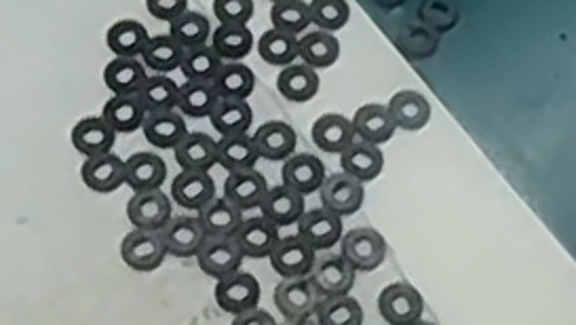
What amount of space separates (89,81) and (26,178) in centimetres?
3.0

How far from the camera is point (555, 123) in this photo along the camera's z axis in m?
0.32

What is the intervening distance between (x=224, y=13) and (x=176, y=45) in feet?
0.05

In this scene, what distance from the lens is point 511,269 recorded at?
0.30m

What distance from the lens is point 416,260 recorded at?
0.970 feet

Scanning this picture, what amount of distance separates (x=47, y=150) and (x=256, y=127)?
0.05 metres

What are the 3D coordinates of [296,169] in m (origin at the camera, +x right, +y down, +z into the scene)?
(0.002, 0.002, 0.303)

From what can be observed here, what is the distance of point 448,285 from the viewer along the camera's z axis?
0.966ft

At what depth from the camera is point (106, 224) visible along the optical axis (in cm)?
29.6

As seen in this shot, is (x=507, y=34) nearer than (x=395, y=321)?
No

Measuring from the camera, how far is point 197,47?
317mm

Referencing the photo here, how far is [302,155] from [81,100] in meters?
0.06

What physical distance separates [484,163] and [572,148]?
2.4 cm

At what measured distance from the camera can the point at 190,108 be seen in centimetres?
30.9

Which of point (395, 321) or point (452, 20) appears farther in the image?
point (452, 20)

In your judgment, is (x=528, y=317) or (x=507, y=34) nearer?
(x=528, y=317)

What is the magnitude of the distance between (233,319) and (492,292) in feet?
0.21

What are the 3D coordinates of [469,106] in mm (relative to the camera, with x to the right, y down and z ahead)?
(47, -15, 315)

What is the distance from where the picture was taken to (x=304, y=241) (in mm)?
294

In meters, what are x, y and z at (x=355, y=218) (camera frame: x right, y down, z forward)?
(0.017, 0.014, 0.298)

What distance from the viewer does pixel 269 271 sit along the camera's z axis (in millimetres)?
291
